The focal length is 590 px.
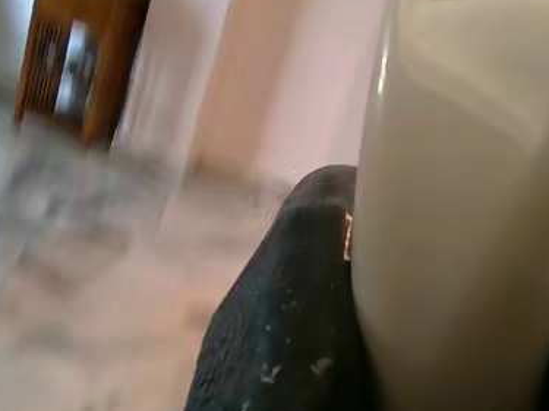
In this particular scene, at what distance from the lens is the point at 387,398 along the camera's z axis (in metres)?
0.061

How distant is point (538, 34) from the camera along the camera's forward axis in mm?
69

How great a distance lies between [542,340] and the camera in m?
0.059

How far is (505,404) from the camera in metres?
0.060
